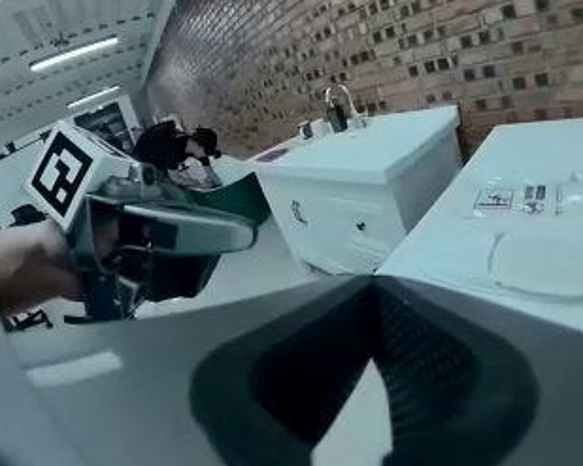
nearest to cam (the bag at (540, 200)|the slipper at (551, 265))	The slipper
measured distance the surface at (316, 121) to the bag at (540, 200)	1.3 meters
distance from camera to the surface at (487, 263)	0.4 meters
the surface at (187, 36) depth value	2.7 meters
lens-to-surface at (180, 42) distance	3.0 meters
